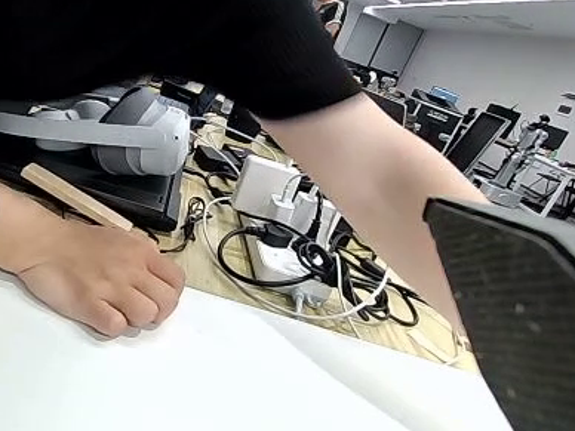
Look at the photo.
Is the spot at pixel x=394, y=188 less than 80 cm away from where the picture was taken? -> Yes.
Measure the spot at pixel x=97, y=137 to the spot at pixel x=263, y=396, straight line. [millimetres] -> 336
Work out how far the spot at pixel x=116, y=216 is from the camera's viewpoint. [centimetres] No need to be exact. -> 47
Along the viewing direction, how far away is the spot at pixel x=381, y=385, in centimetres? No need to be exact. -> 43
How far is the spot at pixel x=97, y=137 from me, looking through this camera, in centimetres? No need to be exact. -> 49
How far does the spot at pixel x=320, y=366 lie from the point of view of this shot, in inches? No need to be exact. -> 17
